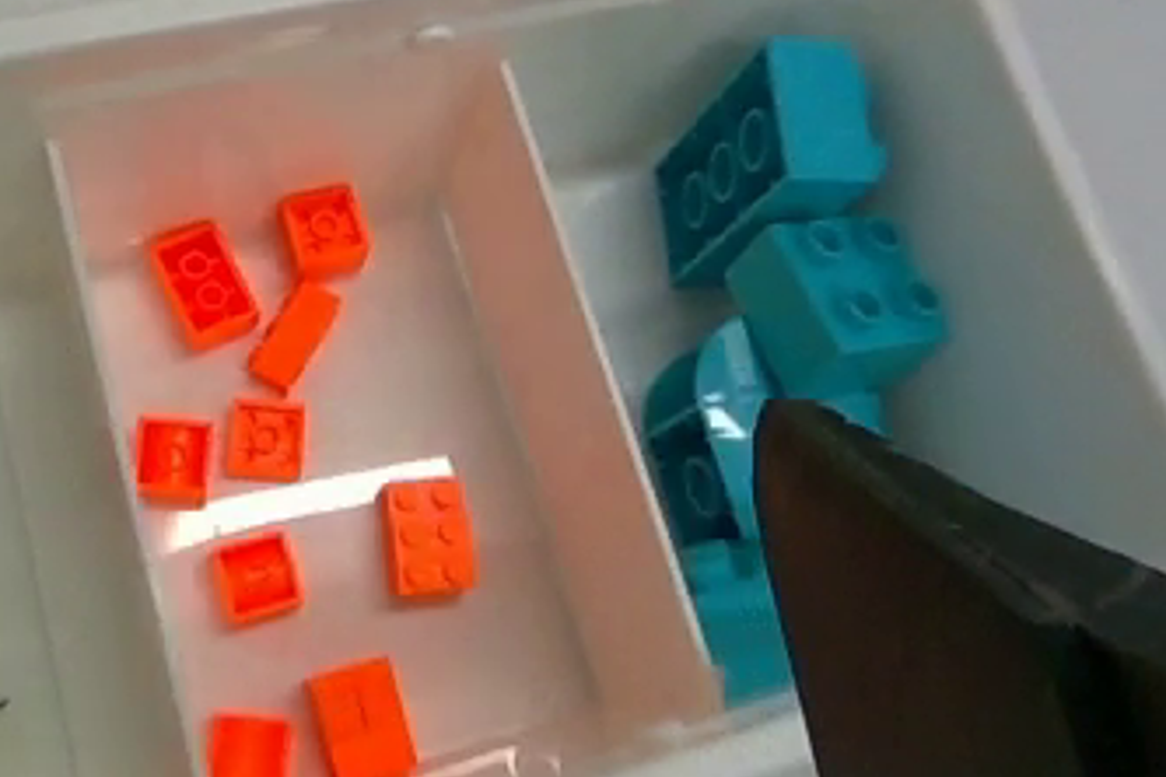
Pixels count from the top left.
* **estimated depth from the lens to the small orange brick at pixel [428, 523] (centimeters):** 29.0
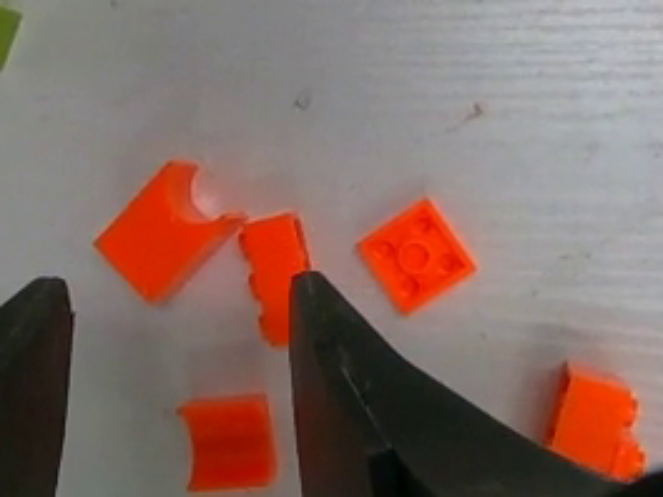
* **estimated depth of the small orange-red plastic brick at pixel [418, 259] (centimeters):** 18.1
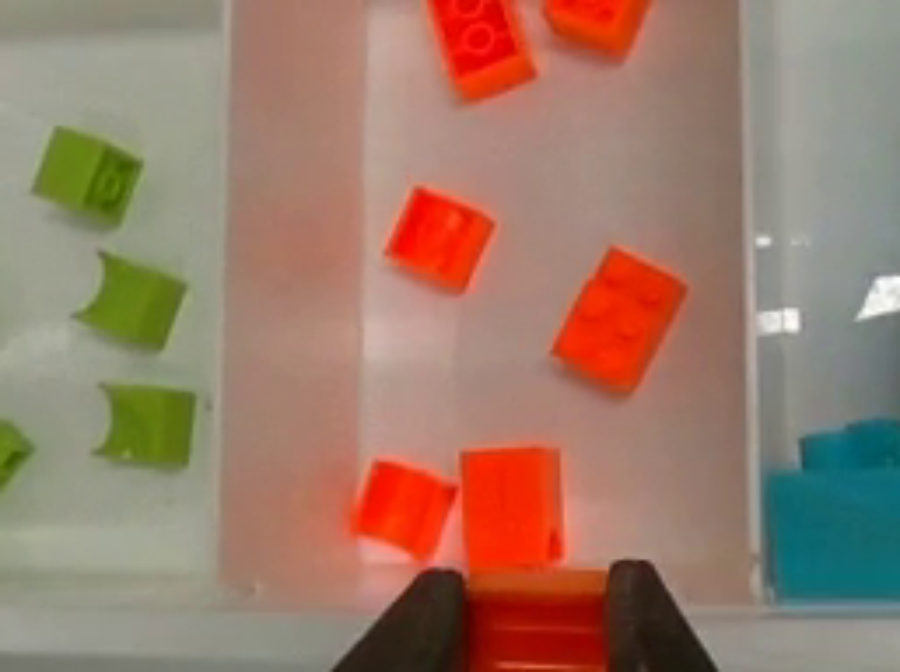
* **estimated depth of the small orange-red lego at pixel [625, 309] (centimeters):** 26.3
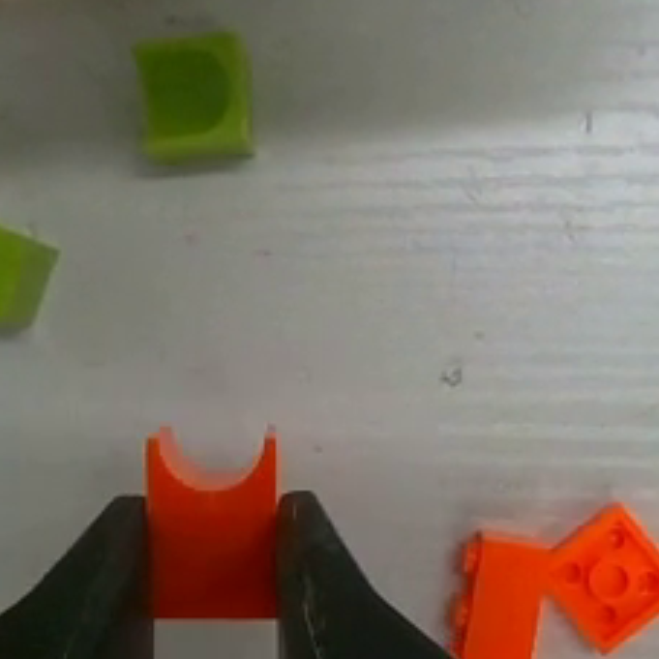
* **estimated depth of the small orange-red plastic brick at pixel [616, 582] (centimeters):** 16.6
